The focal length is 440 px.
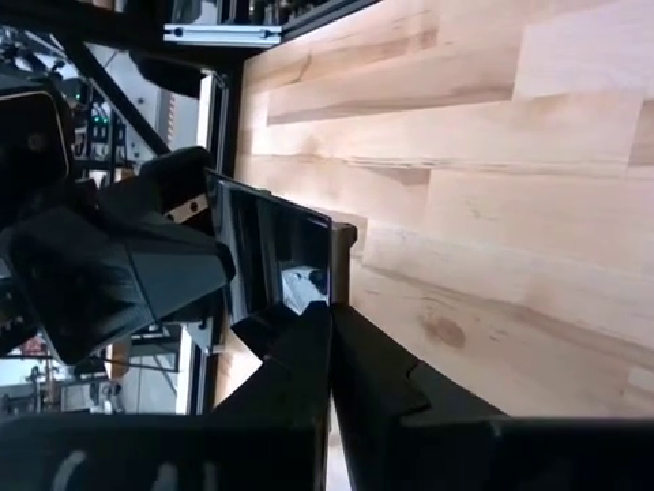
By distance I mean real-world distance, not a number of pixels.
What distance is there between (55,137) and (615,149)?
0.273 meters

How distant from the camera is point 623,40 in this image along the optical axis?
236 millimetres

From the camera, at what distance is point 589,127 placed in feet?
0.813

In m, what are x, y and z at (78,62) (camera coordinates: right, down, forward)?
(-0.306, -0.225, 0.520)

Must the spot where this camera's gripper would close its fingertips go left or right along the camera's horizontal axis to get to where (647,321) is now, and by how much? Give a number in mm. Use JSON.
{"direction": "right", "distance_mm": 153}

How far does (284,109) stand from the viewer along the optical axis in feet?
1.766

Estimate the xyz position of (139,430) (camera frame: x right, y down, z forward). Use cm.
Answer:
(-1.5, 1.5, 3.3)

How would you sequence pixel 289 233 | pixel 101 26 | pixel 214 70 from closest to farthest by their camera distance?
pixel 289 233, pixel 101 26, pixel 214 70

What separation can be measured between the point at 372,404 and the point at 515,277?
0.780 ft

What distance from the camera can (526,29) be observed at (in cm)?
27.9

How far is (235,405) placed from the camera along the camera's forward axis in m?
0.058

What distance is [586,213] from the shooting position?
0.812 ft

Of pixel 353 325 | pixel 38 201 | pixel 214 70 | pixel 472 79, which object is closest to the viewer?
pixel 353 325

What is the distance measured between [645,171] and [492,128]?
9.5cm

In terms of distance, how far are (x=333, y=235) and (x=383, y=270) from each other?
0.276 m

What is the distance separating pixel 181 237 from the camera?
0.165 metres

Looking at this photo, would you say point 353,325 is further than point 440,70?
No

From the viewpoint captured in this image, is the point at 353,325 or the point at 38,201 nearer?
the point at 353,325

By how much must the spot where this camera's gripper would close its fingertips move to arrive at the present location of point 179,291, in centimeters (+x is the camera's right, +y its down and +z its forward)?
(-5.8, -0.3, 5.3)

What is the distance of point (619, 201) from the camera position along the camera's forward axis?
23.5cm

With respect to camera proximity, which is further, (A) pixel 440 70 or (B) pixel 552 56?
(A) pixel 440 70

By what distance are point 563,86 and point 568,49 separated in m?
0.020

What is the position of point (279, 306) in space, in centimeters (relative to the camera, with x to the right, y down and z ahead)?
(-1.6, 2.0, 14.5)

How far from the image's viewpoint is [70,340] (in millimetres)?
163

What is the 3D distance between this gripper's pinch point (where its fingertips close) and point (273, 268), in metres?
0.040

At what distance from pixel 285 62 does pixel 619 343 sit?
1.496ft

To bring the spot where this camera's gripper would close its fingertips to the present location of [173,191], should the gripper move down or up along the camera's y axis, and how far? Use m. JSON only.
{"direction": "up", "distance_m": 0.049}
